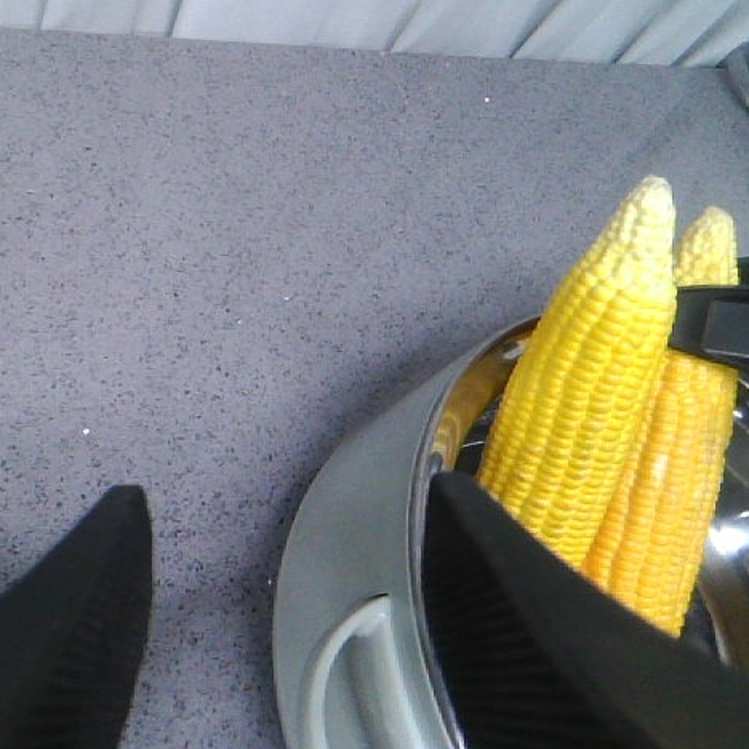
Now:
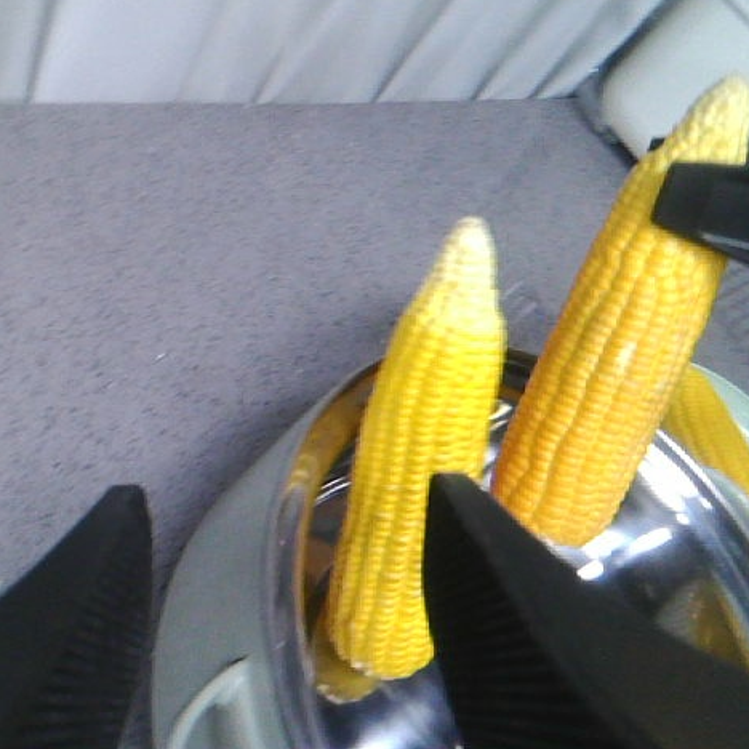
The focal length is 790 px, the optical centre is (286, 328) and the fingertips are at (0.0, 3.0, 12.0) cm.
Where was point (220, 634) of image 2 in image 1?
[357, 570]
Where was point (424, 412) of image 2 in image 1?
[581, 376]
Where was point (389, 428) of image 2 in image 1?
[540, 388]
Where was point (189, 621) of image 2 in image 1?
[319, 557]
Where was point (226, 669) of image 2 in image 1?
[368, 604]
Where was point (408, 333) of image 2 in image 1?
[574, 293]
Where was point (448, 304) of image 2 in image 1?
[621, 266]
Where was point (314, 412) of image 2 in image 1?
[460, 365]
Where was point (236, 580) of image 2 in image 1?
[375, 520]
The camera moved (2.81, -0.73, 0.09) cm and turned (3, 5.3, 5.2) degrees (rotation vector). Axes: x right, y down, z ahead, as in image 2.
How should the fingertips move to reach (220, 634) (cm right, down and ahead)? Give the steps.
Match in image 1: (357, 570)
Lens distortion: small
Without the rotation = (357, 570) rotated by (-3, -5.3, -5.2) degrees = (308, 610)
Disparity in x = 308 - 220 = 88 px
Pixels from centre = 308 - 286 = 22 px
Depth = (focal length × move right - pixels from centre × move ahead) / disparity = (790 × 2.81 - 22 × 0.09) / 88 = (2219.9 - 1.98) / 88 = 2217.92 / 88 = 25.2 cm
Right of the camera = (x - centre x) × depth / focal length = (220 - 286) × 25.2 / 790 = -2.1 cm
Down from the camera = (y - centre y) × depth / focal length = (634 - 328) × 25.2 / 790 = 9.8 cm
From the fingertips = (right, down, depth) - fingertips = (-2.1, 9.8, 25.2) - (0.0, 3.0, 12.0) = (-2.1, 6.8, 13.2) cm
If I closed now, would that point be between the fingertips? no
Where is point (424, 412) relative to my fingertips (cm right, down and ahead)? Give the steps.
Match in image 1: (581, 376)
Lens distortion: small
Without the rotation = (581, 376) rotated by (-3, -5.3, -5.2) degrees = (506, 393)
Disparity in x = 506 - 424 = 82 px
Pixels from centre = 506 - 286 = 220 px
Depth = (focal length × move right - pixels from centre × move ahead) / disparity = (790 × 2.81 - 220 × 0.09) / 82 = (2219.9 - 19.8) / 82 = 2200.1 / 82 = 26.8 cm
Right of the camera = (x - centre x) × depth / focal length = (424 - 286) × 26.8 / 790 = 4.7 cm
Down from the camera = (y - centre y) × depth / focal length = (412 - 328) × 26.8 / 790 = 2.8 cm
From the fingertips = (right, down, depth) - fingertips = (4.7, 2.8, 26.8) - (0.0, 3.0, 12.0) = (4.7, -0.2, 14.8) cm
If I closed now, would that point be between the fingertips? no
